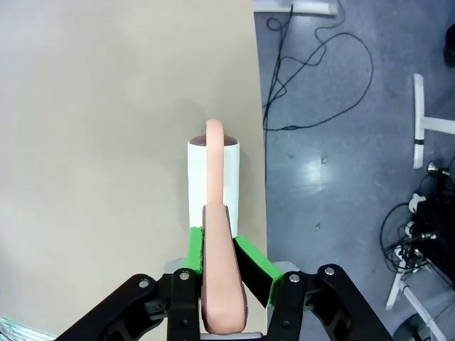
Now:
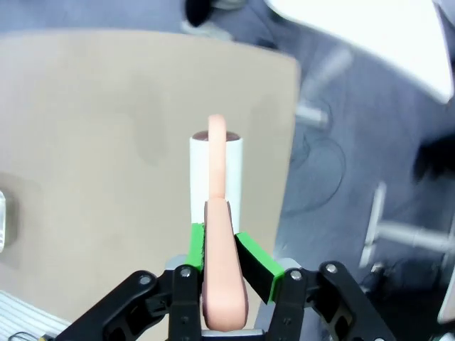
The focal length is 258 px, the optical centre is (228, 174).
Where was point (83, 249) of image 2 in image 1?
[33, 259]
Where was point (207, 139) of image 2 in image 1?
moved
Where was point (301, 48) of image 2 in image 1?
out of view
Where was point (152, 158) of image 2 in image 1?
[49, 123]
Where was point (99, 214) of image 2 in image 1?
[27, 216]
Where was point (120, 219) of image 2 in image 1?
[47, 216]
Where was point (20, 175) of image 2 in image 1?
out of view
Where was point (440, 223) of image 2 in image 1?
out of view
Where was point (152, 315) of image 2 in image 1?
on the gripper
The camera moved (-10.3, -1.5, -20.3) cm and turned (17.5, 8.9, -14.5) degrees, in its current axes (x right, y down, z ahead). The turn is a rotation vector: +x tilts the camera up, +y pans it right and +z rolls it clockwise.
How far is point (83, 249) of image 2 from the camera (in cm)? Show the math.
In image 1: (33, 259)
Lens distortion: too large to triangulate
Estimated depth: about 40.9 cm
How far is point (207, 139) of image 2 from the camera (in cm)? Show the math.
In image 1: it moved, so can't triangulate
Estimated depth: about 18.8 cm
